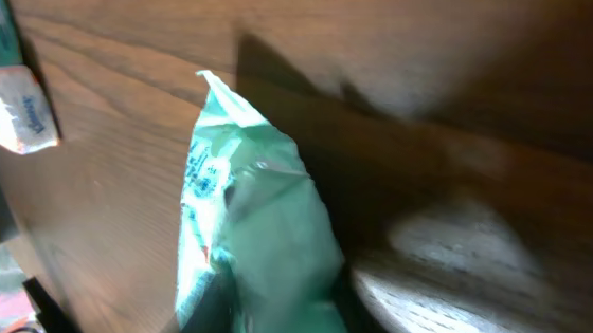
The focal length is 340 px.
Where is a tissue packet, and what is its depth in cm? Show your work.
Pixel: (14, 111)
Opposite edges: (1, 67), (27, 153)
Size in pixels = √((27 − 1)² + (153 − 67)²) = 90 px
Real size ≈ 5.4 cm
Depth = focal length × real size / size in pixels = 340 × 5.4 / 90 = 20.4 cm
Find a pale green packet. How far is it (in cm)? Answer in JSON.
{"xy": [266, 233], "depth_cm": 7.2}
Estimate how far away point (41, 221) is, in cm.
38.6
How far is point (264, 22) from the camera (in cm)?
9.0
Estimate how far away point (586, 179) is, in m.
0.057
